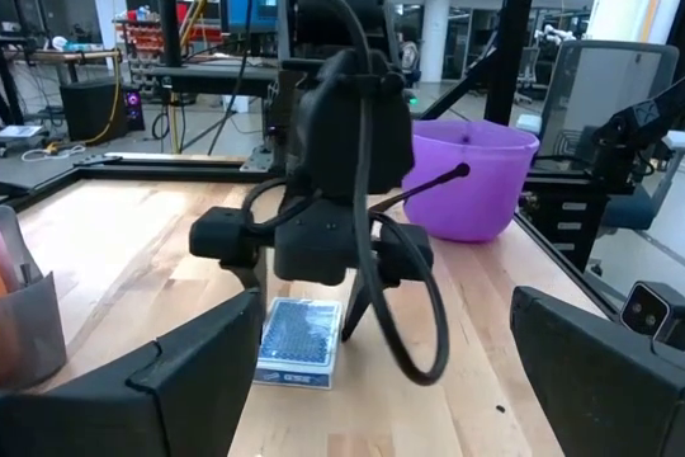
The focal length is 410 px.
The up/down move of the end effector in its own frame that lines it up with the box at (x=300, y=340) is 142 millimeters down.
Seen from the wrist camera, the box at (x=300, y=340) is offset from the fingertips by 54 millimeters left.
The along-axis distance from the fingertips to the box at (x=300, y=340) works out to 188 millimeters.
